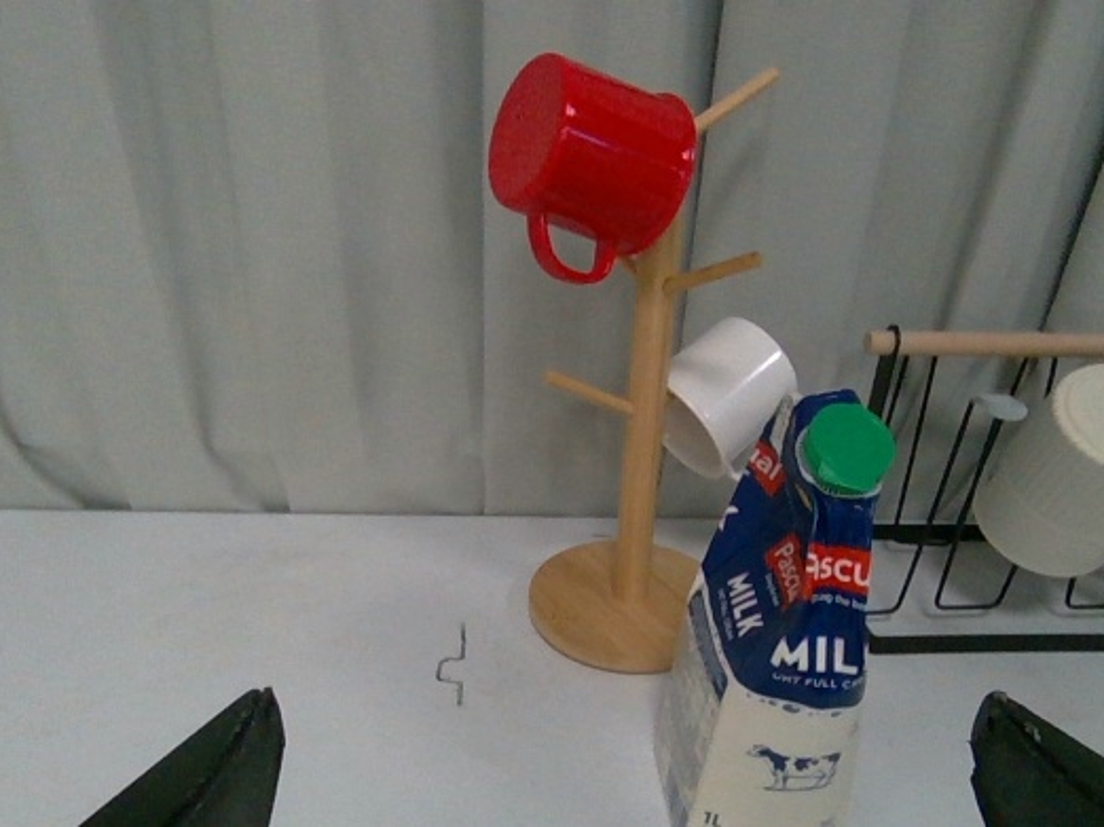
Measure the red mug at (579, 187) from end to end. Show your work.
Actual size ≈ 8.1 cm
Endpoints: (550, 271), (617, 81)
Size in pixels = √((617 − 550)² + (271 − 81)²) = 201 px
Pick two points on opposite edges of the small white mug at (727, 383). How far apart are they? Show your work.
Actual size ≈ 8.6 cm
Endpoints: (679, 459), (762, 329)
Size in pixels = √((762 − 679)² + (459 − 329)²) = 154 px
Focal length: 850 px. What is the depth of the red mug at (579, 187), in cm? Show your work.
Distance from the camera = focal length × actual size / size in pixels = 850 × 8.1 / 201 = 34.3 cm
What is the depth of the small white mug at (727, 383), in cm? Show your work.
Distance from the camera = focal length × actual size / size in pixels = 850 × 8.6 / 154 = 47.5 cm
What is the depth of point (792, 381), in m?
0.466
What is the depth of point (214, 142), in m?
0.462
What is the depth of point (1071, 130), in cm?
46.1
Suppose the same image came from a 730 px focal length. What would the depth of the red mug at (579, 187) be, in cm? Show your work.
Distance from the camera = focal length × actual size / size in pixels = 730 × 8.1 / 201 = 29.4 cm
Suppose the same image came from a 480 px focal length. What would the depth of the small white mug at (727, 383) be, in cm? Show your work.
Distance from the camera = focal length × actual size / size in pixels = 480 × 8.6 / 154 = 26.8 cm
